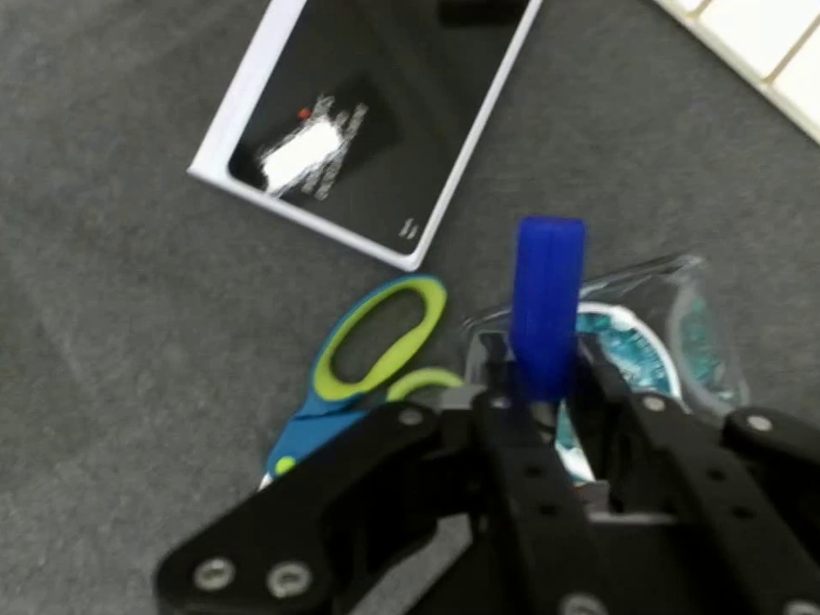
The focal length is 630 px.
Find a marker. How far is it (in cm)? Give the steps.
Position in the image: (548, 290)
Edge pixels: (537, 400), (553, 217)
Size in pixels = sqrt((553 - 537)^2 + (400 - 217)^2) = 184 px
Real size: about 4.7 cm
Depth = focal length * real size / size in pixels = 630 * 4.7 / 184 = 16.1 cm
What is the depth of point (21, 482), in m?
0.305
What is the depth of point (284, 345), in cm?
30.9
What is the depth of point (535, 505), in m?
0.089
